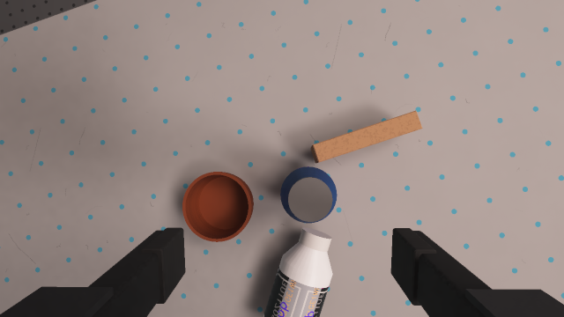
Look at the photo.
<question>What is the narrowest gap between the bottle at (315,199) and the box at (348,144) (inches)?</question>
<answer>0.2</answer>
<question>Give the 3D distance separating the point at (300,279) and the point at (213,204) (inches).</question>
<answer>4.8</answer>
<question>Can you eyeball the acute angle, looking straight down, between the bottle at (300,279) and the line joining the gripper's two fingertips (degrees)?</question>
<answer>72</answer>
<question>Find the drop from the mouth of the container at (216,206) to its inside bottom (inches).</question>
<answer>1.3</answer>
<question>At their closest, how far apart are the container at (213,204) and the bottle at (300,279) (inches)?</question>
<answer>1.8</answer>
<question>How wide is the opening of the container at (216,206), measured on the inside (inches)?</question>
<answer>2.5</answer>
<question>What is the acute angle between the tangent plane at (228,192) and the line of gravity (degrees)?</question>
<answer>90</answer>
